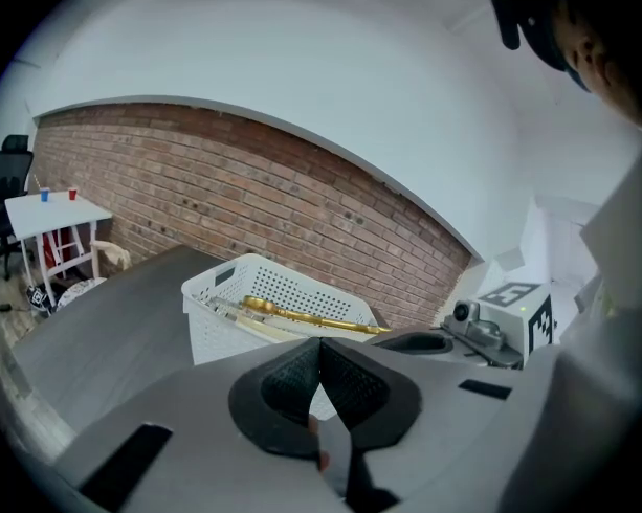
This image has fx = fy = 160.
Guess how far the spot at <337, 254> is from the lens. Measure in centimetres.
82.5
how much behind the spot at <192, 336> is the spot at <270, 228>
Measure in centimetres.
52.7
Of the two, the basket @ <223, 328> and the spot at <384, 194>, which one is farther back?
spot at <384, 194>
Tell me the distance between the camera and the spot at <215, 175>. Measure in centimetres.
60.6
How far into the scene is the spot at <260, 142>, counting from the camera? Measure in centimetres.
60.2
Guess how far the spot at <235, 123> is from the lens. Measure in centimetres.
54.7
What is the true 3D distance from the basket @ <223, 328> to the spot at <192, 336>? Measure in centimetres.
9.3
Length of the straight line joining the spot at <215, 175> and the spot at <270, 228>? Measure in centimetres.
37.3
